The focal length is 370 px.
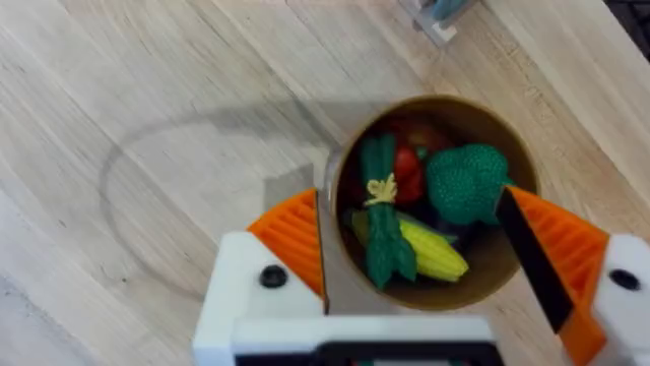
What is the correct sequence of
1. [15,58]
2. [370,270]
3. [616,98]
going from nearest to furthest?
[370,270] < [15,58] < [616,98]

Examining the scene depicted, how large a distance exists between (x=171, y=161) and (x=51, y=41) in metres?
0.131

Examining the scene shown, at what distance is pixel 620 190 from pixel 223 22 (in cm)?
39.7

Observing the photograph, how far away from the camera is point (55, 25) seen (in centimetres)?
29.5

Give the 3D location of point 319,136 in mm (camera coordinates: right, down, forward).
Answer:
(-2, -43, 322)

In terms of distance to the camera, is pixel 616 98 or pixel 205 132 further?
pixel 616 98

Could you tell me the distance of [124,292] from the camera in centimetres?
31.3

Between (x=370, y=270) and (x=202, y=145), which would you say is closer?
(x=370, y=270)

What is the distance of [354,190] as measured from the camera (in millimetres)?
297

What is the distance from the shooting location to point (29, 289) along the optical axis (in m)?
0.305

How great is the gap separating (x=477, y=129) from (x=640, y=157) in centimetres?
21.7

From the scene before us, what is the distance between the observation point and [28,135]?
29.8cm

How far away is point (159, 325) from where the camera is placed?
0.318m

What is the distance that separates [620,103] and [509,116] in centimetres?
11.2

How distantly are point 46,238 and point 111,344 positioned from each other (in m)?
0.103

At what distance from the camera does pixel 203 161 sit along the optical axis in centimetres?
31.3

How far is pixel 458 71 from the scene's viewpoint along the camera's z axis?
33.2 cm

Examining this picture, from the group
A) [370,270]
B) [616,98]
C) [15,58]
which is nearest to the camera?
[370,270]

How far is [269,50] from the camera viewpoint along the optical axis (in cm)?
31.4

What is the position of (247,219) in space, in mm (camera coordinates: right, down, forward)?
(-65, 28, 320)

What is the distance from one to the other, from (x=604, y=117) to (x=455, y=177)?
225 mm

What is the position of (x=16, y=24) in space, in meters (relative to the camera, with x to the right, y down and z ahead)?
(-0.241, -0.127, 0.292)

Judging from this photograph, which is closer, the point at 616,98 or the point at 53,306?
the point at 53,306
